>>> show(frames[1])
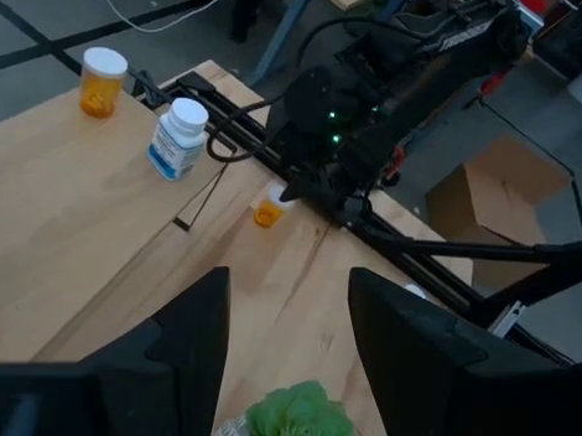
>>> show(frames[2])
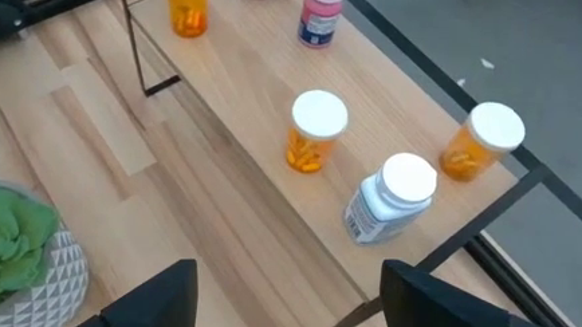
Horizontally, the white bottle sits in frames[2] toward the right.
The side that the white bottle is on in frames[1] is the left.
